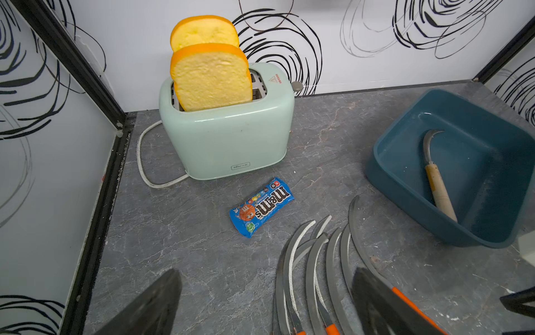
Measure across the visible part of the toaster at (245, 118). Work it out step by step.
Real size ≈ 20.6 cm
Edges: (166, 132), (293, 110)
Apparent size = √((293 − 166)² + (132 − 110)²) = 129 px
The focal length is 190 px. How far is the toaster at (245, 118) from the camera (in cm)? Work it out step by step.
Distance = focal length × real size ÷ apparent size = 190 × 20.6 ÷ 129 = 30.3 cm
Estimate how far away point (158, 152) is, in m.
0.435
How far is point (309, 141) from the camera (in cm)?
47.2
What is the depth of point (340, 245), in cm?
34.6
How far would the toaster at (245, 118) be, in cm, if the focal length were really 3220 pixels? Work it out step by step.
Distance = focal length × real size ÷ apparent size = 3220 × 20.6 ÷ 129 = 514.2 cm
